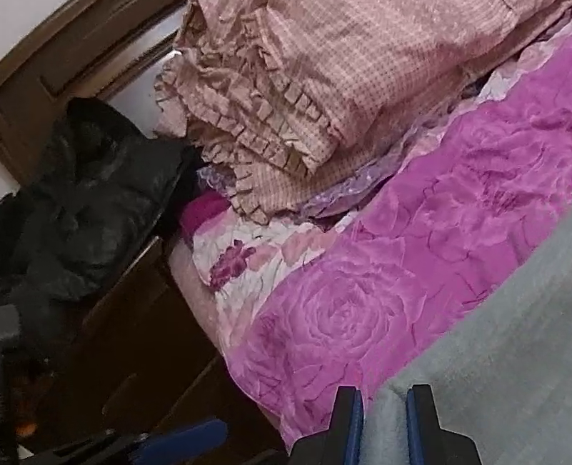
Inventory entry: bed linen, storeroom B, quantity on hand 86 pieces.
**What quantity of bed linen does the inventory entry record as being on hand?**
The inventory entry records 86 pieces on hand.

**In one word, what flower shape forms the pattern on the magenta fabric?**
Rose

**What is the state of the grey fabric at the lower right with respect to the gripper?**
Pinched between the gripper's jaws

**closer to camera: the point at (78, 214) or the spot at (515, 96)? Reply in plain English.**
The spot at (515, 96) is in front.

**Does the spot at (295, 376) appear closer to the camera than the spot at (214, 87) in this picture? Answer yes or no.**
Yes.

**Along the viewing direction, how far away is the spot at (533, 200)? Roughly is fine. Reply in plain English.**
I'd estimate 30 cm.

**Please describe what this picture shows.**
A gripper holds the edge of a grey fabric over a bed with a magenta rose-patterned cover, near a pink checked ruffled textile and a black item beside dark wooden furniture.

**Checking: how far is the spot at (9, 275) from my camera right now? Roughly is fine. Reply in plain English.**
66 cm.

